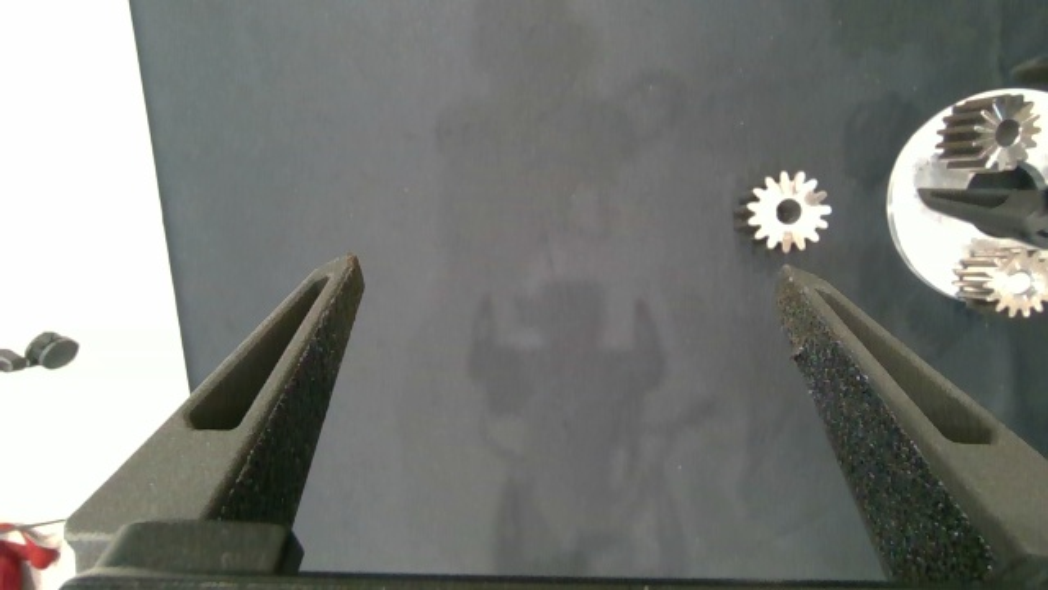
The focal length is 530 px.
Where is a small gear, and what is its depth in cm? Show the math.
Position in the image: (788, 210)
Edges: (750, 212), (829, 212)
Span in the image = 829 - 750 = 79 px
Physical span: about 4.8 cm
Depth = focal length * physical span / span in the image = 530 * 4.8 / 79 = 32.2 cm
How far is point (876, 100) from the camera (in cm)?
35.2
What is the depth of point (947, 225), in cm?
34.8
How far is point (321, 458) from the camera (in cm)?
39.9
